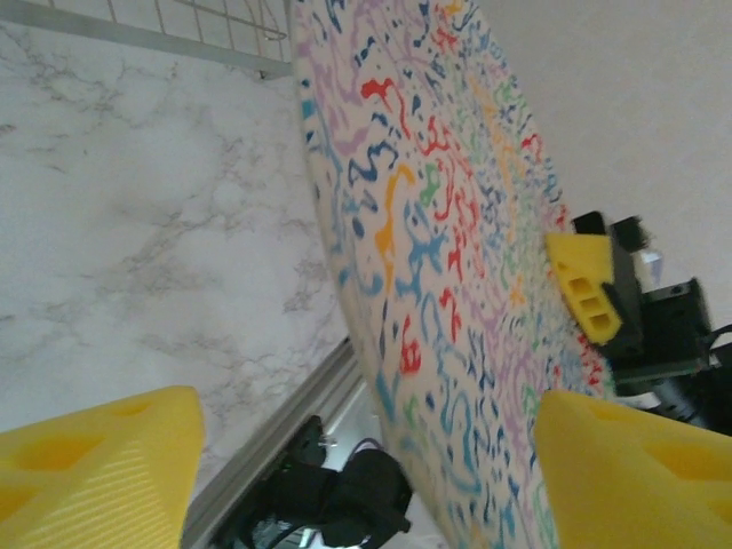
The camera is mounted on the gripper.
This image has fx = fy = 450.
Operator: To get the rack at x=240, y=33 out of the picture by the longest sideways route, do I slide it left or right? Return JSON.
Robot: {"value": "right"}
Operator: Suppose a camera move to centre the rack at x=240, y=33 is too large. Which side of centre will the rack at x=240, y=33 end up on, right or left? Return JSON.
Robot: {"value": "right"}
